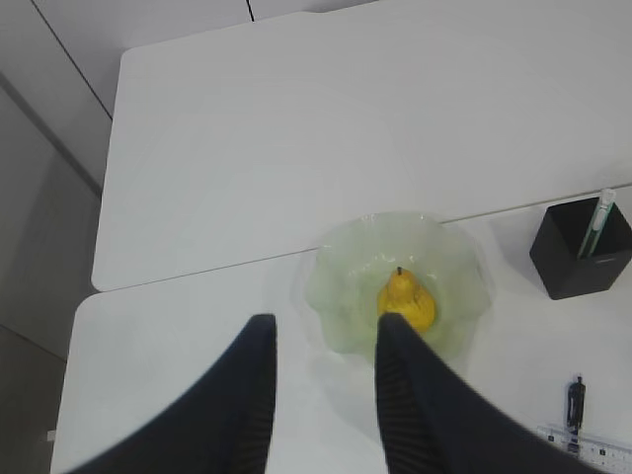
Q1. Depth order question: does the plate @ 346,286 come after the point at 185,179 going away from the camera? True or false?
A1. False.

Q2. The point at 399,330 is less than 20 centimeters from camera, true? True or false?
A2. True.

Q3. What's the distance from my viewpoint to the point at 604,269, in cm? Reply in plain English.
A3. The range from the camera to the point at 604,269 is 55.8 centimeters.

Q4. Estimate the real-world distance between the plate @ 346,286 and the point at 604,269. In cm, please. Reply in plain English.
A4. Measured point to point, the plate @ 346,286 and the point at 604,269 are 30.6 centimeters apart.

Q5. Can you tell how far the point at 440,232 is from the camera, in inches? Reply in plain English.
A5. The point at 440,232 is at a depth of 25.2 inches.

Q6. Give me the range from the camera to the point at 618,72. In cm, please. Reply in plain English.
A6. The camera sees the point at 618,72 at a depth of 81.6 centimeters.

